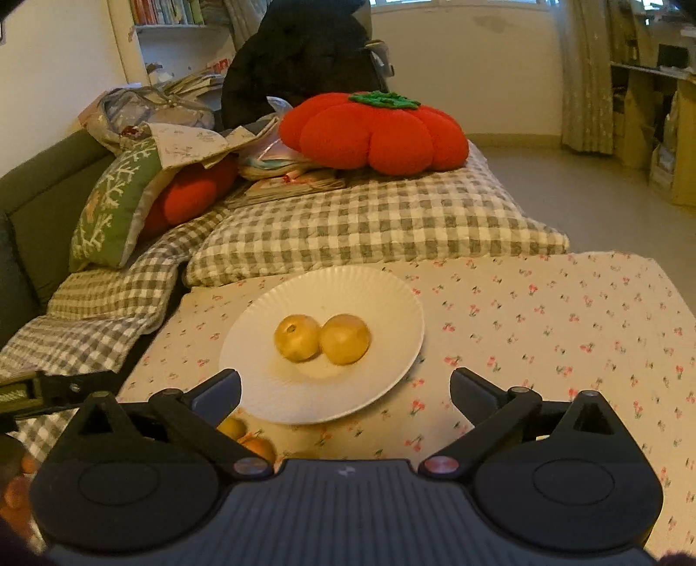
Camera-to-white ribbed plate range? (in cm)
The depth is 36.1 centimeters.
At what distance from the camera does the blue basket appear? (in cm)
I'd need a view that shows the blue basket, and this one doesn't.
